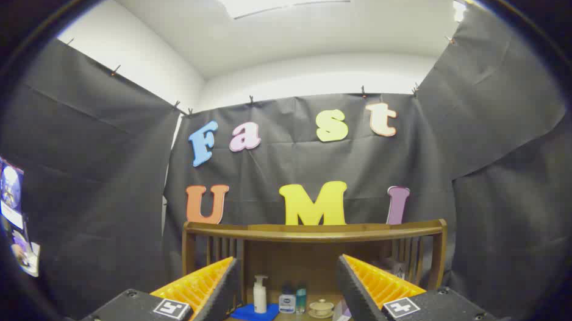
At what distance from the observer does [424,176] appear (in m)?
0.90

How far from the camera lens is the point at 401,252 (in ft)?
1.46

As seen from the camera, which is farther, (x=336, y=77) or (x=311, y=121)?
(x=336, y=77)

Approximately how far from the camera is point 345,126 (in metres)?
1.17

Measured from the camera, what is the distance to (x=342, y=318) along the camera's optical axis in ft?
1.19

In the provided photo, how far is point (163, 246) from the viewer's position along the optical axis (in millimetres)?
962

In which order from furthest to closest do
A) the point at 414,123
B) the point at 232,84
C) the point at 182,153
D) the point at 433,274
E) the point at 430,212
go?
the point at 232,84 > the point at 182,153 > the point at 414,123 > the point at 430,212 > the point at 433,274

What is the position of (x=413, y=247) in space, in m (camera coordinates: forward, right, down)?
(0.381, 0.337, 0.251)

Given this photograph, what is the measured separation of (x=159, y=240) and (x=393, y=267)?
1.27 meters

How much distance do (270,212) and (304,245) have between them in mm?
440

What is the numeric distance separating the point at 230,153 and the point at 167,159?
0.50 meters

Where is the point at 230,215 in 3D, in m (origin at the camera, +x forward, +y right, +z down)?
(1.042, -0.315, 0.351)

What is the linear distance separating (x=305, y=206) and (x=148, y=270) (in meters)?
1.09

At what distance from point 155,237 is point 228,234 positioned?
39.04 inches

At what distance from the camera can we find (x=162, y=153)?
3.958 ft

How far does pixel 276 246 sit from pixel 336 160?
65.6 cm

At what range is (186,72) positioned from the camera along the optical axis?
2.19m

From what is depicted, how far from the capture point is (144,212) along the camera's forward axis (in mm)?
932

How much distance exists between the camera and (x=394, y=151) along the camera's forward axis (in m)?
1.02

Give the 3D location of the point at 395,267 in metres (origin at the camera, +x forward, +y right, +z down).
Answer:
(0.381, 0.292, 0.313)

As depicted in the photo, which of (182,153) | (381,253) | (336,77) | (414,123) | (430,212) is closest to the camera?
(381,253)

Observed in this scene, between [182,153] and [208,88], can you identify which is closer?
[182,153]

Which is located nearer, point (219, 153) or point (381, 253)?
point (381, 253)
